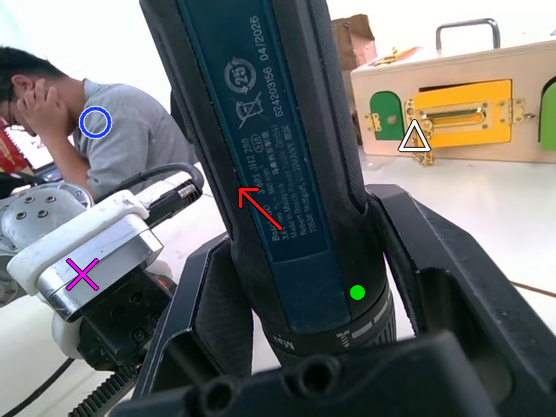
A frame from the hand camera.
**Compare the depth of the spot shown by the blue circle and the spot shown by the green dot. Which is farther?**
The spot shown by the blue circle

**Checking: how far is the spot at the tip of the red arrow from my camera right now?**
6.5 centimeters

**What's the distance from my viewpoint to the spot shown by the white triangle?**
43.0 centimeters

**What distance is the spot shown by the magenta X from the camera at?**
11.9 centimeters

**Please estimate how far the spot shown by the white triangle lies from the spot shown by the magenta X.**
40.8 centimeters

